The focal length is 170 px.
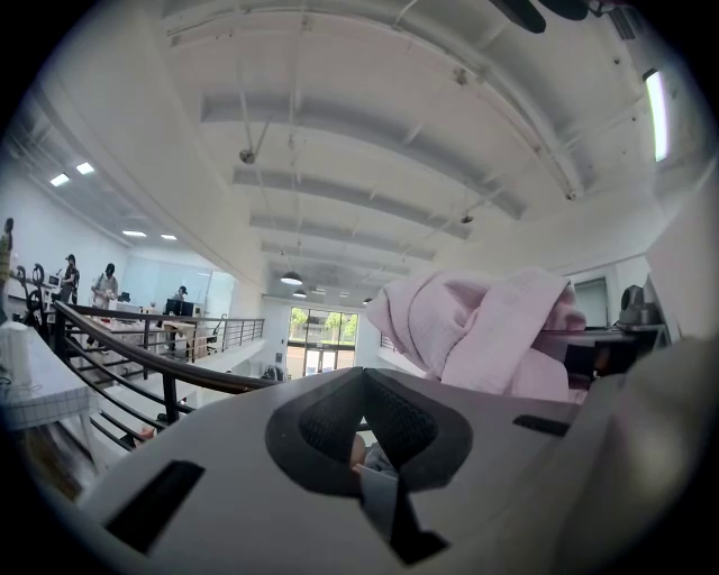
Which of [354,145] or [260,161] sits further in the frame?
[260,161]

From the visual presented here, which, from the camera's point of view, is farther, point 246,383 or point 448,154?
point 448,154

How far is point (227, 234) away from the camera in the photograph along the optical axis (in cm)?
298.7

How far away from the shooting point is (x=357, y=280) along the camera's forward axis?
21.779 ft

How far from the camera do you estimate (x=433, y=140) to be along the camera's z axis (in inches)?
70.46

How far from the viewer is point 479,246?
388.1 cm

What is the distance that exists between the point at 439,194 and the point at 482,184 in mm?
814

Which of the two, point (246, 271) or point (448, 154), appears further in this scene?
point (246, 271)

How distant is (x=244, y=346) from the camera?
4.466m

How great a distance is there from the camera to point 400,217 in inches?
137.01

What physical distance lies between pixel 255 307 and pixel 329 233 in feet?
13.449

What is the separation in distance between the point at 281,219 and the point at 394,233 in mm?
3038

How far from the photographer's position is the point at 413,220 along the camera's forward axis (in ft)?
11.735

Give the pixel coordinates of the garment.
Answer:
(483, 338)

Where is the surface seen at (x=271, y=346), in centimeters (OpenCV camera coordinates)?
(-354.3, 239.4, 590.0)

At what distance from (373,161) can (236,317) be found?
5.328 metres

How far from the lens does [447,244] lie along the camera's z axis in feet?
15.129

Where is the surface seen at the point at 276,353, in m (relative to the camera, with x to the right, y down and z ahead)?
(-3.337, 2.666, 5.927)
